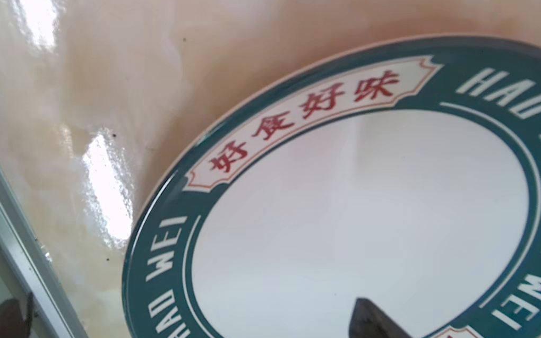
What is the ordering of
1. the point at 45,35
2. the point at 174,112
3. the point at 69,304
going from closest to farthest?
the point at 45,35 < the point at 174,112 < the point at 69,304

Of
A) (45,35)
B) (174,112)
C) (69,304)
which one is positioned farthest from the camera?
(69,304)

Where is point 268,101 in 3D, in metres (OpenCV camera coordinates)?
(-0.001, -0.017, 0.095)

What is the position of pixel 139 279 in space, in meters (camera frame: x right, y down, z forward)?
(-0.046, 0.036, 0.124)

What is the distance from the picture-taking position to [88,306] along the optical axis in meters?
0.150

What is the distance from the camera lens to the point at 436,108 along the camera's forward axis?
0.402 ft

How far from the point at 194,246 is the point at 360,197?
0.203 feet

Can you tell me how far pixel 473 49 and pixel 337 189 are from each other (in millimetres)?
57

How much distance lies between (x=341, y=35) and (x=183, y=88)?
5.0cm

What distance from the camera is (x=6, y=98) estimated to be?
0.298ft

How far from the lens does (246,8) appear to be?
0.316ft

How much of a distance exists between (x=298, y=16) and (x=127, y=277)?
0.096m

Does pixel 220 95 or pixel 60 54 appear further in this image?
pixel 220 95

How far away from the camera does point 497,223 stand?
6.53 inches

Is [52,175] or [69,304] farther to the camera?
[69,304]

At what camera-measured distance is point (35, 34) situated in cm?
8.3

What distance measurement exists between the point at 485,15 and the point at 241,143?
84 mm

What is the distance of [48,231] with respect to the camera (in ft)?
0.397

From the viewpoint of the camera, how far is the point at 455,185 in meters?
0.150

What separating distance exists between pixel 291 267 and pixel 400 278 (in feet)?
0.155

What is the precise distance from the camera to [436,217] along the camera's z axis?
0.158 meters

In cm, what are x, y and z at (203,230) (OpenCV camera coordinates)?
(-2.5, 2.0, 13.0)
